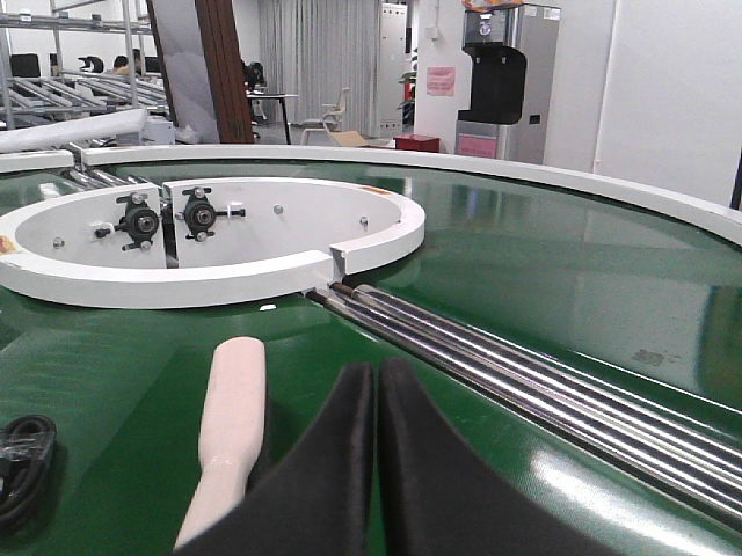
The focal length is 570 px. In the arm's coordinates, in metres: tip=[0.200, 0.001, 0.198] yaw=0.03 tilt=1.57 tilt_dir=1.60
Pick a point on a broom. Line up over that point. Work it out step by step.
Broom: pixel (231, 417)
Spot straight below the gripper: below the image
Gap right in the image: about -0.076 m
Gap up in the image: about 0.180 m
Image right, in the arm's axes = (cos(yaw), sin(yaw)) = (cos(0.03), sin(0.03)) = (1.000, 0.030)
Image up, in the arm's axes = (-sin(yaw), cos(yaw)) = (-0.030, 1.000)
Move = gap right * image right + gap up * image up = -0.076 * (1.000, 0.030) + 0.180 * (-0.030, 1.000) = (-0.081, 0.178) m
New position = tip + move = (0.200, 0.001) + (-0.081, 0.178) = (0.119, 0.179) m
Distance to move = sqrt((-0.081)^2 + 0.178^2) = 0.196 m
Lined up already (within 0.02 m)? 0.196 >= 0.02, so no
